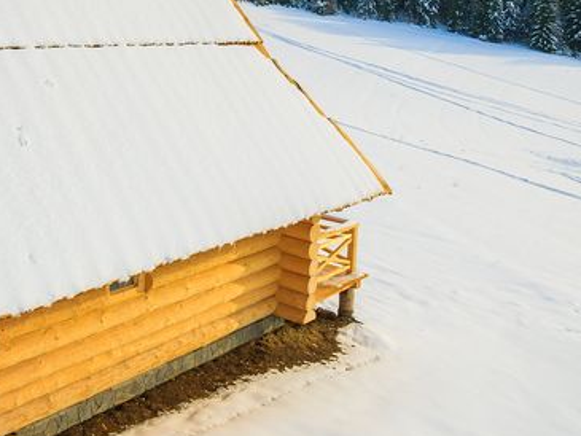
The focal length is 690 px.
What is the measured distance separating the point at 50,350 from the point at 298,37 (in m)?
58.9

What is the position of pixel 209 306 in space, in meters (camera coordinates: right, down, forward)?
(-1.24, 1.23, 10.19)

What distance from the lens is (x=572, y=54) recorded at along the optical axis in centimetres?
8487

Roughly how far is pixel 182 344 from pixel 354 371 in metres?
2.92

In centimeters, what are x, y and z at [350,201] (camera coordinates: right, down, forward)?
(78, -31, 1097)

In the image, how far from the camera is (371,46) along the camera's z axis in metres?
64.3

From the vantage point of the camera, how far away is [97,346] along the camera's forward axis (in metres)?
8.31

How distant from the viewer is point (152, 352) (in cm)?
930

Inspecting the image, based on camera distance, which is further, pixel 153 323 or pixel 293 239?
pixel 293 239

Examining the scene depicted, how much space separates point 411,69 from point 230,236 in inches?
1943

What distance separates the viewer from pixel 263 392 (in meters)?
10.2

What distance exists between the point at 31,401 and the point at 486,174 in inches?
1013

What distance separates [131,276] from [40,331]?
120cm

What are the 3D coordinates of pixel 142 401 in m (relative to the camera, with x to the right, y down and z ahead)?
(-2.01, 2.37, 9.33)

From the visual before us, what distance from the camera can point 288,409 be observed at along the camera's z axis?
9917 mm

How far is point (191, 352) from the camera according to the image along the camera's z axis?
398 inches

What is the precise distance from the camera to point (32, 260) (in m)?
6.52

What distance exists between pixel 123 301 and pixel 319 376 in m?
3.69

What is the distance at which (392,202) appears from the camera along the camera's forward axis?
2312 cm
